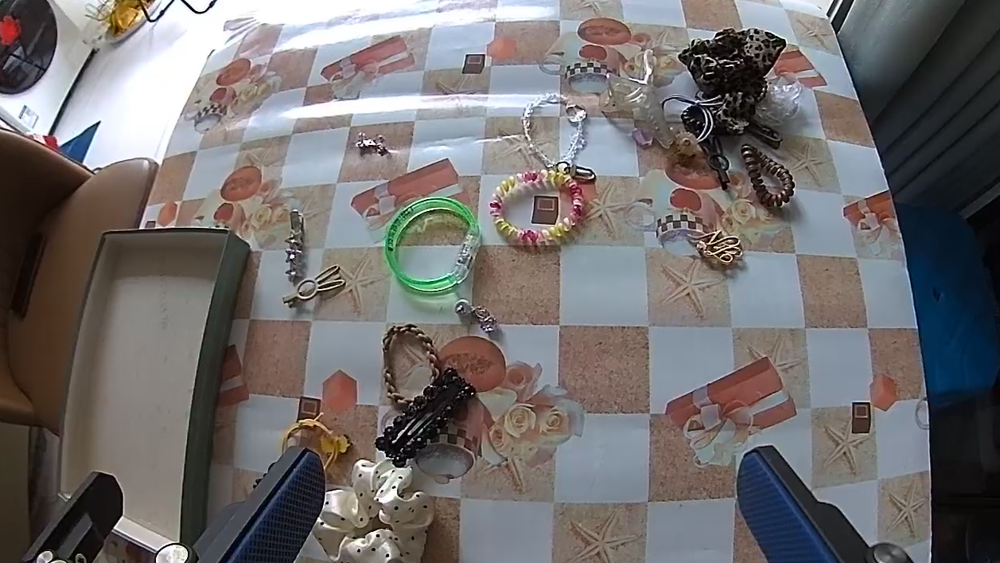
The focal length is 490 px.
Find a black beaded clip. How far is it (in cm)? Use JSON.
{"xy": [425, 410], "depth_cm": 33.4}
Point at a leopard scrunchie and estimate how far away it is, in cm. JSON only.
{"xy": [731, 65], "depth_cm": 36.7}
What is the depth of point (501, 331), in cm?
36.0
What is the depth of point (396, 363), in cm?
35.7
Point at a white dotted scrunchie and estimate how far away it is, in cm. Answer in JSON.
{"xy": [373, 525], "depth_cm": 31.3}
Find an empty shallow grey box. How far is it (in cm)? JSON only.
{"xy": [137, 343], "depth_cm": 36.9}
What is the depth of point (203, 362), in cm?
33.0
